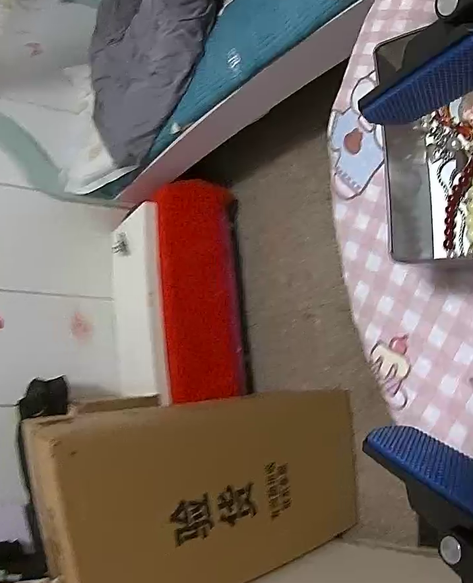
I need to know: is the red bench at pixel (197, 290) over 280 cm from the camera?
no
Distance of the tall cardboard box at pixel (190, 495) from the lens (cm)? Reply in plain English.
In this image, the depth of the tall cardboard box at pixel (190, 495) is roughly 77.2 cm.
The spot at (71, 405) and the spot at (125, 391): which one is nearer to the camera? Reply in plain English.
In the comparison between the spot at (71, 405) and the spot at (125, 391), the closer to the camera is the spot at (71, 405).
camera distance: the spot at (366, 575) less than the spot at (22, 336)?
yes
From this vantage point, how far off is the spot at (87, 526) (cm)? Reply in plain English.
The picture puts the spot at (87, 526) at a depth of 61.7 cm.
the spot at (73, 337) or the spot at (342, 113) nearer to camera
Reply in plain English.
Checking the spot at (73, 337) against the spot at (342, 113), the one with less depth is the spot at (342, 113).
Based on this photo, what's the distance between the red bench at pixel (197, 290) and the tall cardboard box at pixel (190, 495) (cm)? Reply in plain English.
The straight-line distance between the red bench at pixel (197, 290) and the tall cardboard box at pixel (190, 495) is 70.1 cm.
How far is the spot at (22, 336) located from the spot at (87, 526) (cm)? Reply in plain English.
The segment joining the spot at (22, 336) and the spot at (87, 526) has a length of 84.7 cm.
